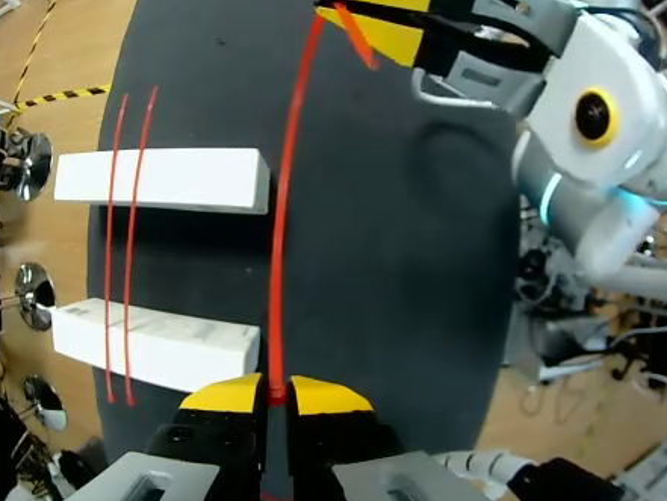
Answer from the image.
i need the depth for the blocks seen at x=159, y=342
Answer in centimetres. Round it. Approximately 31 cm.
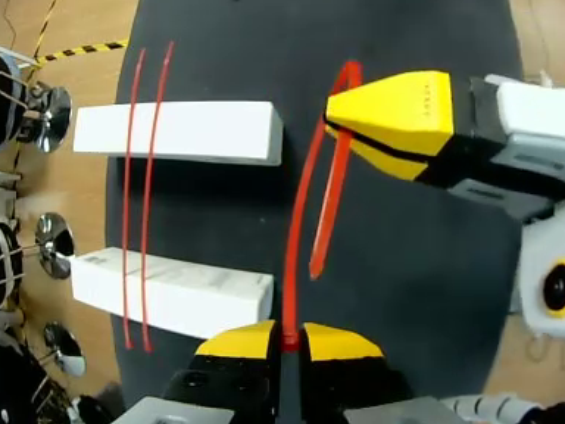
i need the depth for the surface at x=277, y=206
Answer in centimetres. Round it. Approximately 44 cm.
